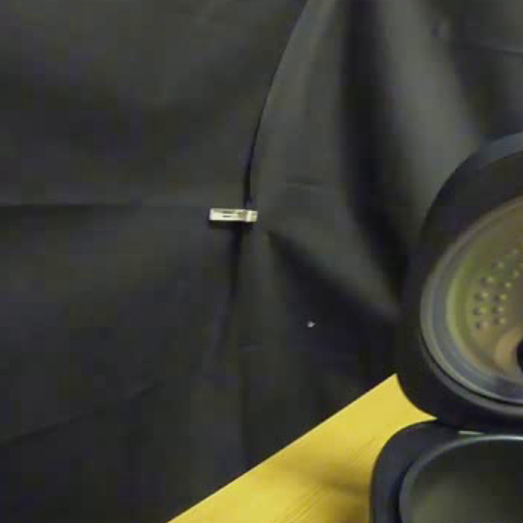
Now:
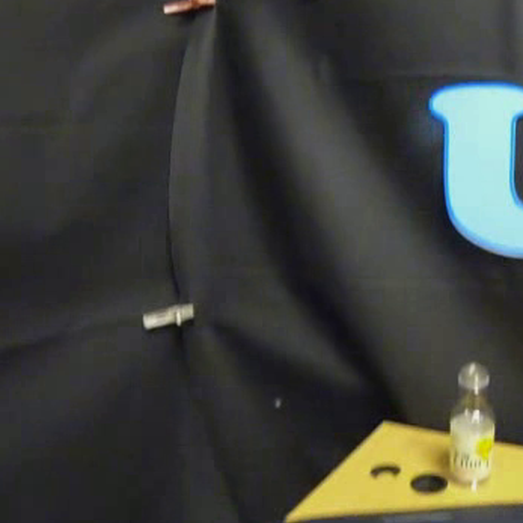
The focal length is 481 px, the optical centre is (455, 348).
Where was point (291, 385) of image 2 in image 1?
[330, 308]
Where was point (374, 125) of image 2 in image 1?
[476, 88]
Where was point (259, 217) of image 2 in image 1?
[345, 147]
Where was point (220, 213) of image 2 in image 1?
[308, 135]
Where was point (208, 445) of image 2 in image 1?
[226, 355]
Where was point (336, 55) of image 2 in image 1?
[458, 20]
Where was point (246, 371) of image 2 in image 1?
[288, 288]
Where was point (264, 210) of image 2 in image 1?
[351, 141]
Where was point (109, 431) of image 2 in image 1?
[141, 314]
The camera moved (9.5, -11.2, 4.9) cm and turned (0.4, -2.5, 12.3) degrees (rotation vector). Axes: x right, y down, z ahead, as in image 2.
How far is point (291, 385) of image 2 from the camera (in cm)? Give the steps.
In image 1: (330, 308)
Lens distortion: too large to triangulate
Estimated depth ≈ 88.5 cm
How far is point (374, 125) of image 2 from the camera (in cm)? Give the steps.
In image 1: (476, 88)
Lens distortion: too large to triangulate
Estimated depth ≈ 73.5 cm
